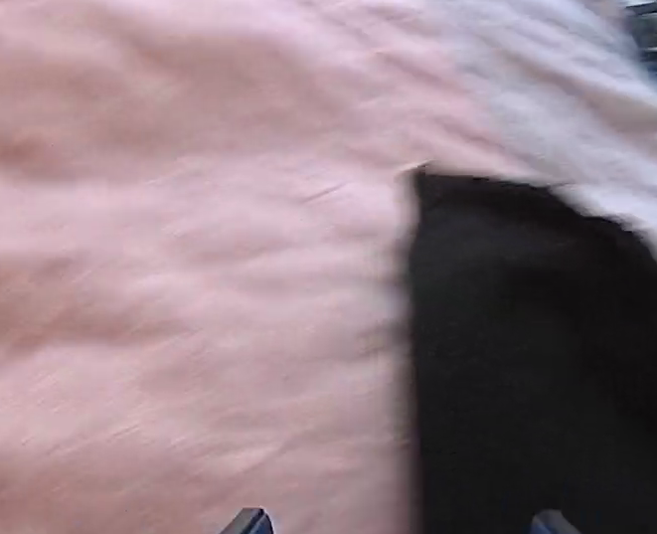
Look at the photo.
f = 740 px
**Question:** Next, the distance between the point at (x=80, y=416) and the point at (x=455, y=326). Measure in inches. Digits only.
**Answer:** 6

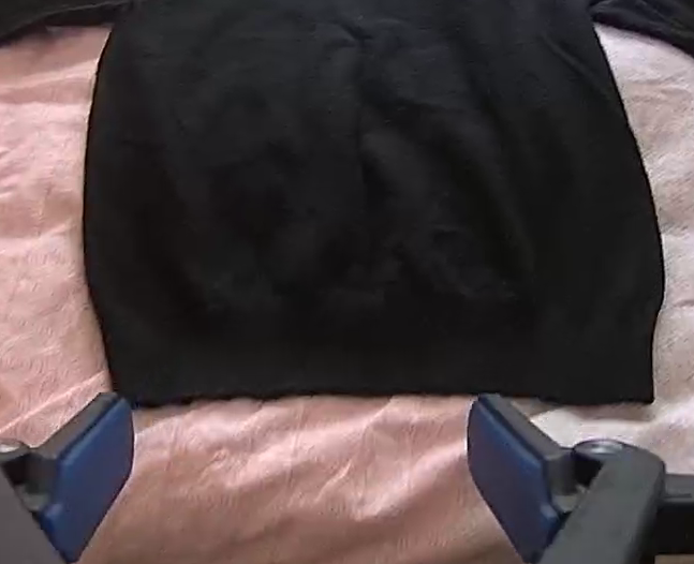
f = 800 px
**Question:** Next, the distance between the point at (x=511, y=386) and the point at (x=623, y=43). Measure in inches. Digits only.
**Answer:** 13

